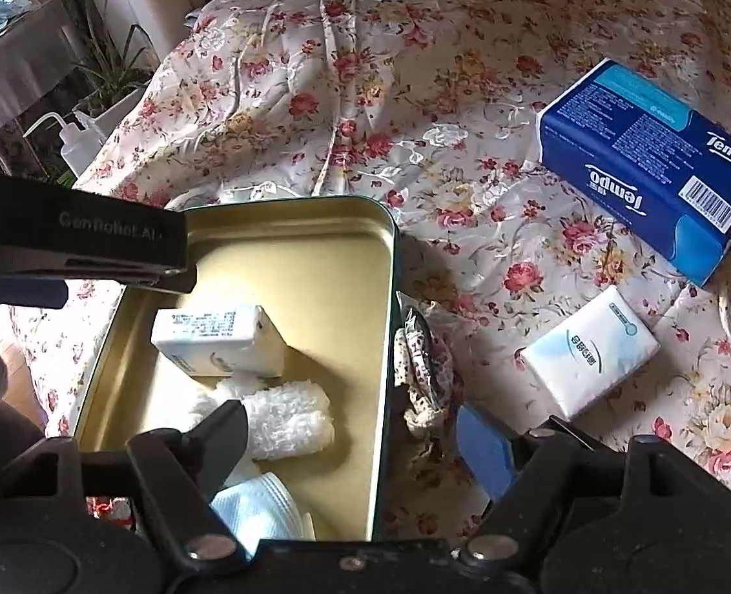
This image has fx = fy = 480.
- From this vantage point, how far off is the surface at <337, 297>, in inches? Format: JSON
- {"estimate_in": 12.8}
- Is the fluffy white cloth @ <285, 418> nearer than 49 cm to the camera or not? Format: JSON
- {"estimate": true}
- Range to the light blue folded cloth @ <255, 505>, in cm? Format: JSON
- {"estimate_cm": 22.9}
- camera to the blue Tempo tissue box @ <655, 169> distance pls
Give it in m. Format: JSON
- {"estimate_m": 0.249}
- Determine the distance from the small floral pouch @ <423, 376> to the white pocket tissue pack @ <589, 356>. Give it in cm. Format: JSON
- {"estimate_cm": 9.7}
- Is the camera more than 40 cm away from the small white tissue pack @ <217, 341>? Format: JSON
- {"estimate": false}
